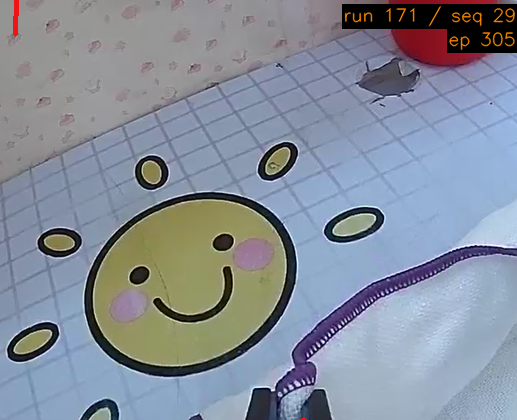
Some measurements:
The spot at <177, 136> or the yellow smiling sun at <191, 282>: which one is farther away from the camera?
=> spot at <177, 136>
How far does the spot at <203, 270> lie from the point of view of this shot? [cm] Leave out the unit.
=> 31.2
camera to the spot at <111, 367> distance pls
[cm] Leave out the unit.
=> 28.2
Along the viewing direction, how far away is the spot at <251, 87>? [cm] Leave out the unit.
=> 41.6
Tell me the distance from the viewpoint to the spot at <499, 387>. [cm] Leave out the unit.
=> 23.2
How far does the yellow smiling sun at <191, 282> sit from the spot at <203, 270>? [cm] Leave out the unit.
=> 1.0
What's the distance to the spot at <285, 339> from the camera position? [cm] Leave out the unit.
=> 27.3
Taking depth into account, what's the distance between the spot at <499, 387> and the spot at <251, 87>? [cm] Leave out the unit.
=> 27.1
